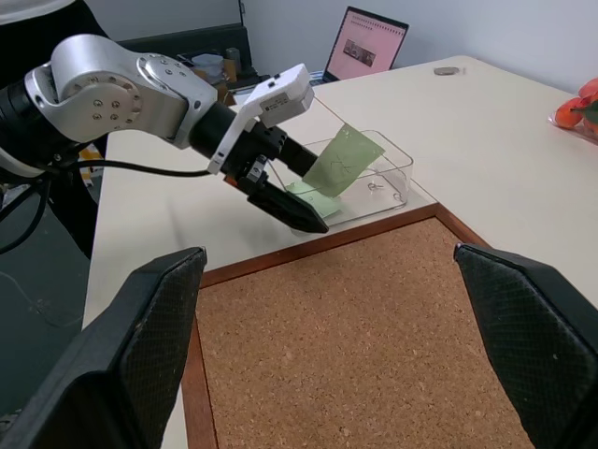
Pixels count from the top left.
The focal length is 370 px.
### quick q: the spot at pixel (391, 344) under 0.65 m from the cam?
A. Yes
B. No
A. Yes

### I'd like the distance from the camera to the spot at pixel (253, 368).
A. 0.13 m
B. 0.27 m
B. 0.27 m

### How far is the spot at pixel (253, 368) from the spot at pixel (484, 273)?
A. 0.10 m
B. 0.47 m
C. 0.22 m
C. 0.22 m

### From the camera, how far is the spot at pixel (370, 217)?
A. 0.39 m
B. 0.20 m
A. 0.39 m

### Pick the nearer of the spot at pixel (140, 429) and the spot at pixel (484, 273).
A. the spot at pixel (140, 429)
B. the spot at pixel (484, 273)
A. the spot at pixel (140, 429)

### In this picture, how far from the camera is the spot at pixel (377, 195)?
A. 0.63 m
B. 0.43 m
B. 0.43 m

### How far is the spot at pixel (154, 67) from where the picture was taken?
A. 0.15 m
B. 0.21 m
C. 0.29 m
C. 0.29 m

